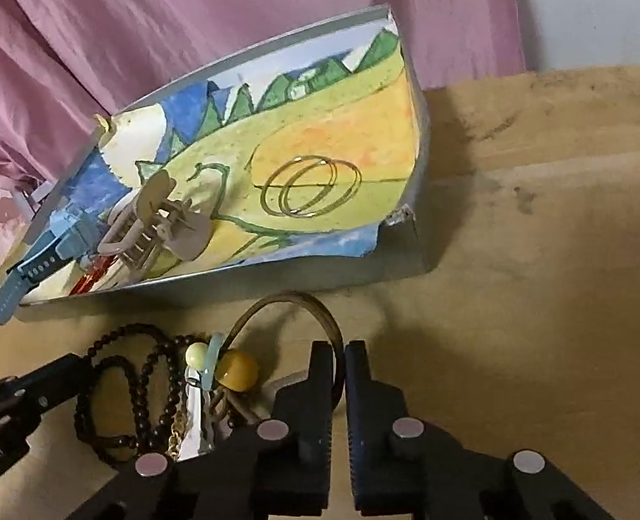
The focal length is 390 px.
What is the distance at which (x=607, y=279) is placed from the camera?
12.2cm

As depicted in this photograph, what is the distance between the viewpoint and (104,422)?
0.177 meters

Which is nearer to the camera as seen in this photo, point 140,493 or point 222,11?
point 140,493

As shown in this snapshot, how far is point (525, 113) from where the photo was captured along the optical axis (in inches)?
7.42

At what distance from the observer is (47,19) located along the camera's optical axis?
0.566 m

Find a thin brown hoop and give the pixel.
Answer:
(307, 310)

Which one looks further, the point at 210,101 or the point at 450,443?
the point at 210,101

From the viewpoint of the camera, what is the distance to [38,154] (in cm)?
68.7

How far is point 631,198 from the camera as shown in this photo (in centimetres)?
13.4

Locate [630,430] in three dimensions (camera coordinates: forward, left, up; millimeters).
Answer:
(89, -102, -58)

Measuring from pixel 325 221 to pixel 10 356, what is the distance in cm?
31.1

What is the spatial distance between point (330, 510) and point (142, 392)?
0.373 ft

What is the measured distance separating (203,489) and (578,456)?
112 millimetres

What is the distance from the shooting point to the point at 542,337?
4.83 inches

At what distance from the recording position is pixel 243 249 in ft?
0.642

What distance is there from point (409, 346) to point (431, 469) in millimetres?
79

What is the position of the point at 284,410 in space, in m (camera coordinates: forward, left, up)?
(0.089, 0.009, -0.036)

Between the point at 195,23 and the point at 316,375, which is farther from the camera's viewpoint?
the point at 195,23
